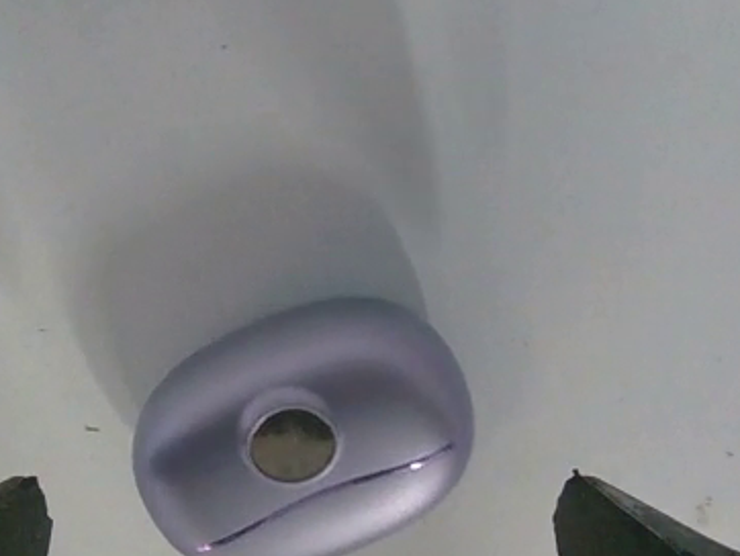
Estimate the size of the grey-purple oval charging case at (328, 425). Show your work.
Actual span ≈ 6.2 cm
Edges: (143, 500), (460, 373)
Span in pixels = √((460 - 143)² + (500 - 373)²) = 341 px
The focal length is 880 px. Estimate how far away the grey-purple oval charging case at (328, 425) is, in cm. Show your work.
Depth = focal length × actual span / span in pixels = 880 × 6.2 / 341 = 16.0 cm
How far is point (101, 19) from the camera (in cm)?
14.1
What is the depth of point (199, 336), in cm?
16.8
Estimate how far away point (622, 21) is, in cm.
15.0
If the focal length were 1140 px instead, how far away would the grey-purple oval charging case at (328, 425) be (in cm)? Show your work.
Depth = focal length × actual span / span in pixels = 1140 × 6.2 / 341 = 20.7 cm
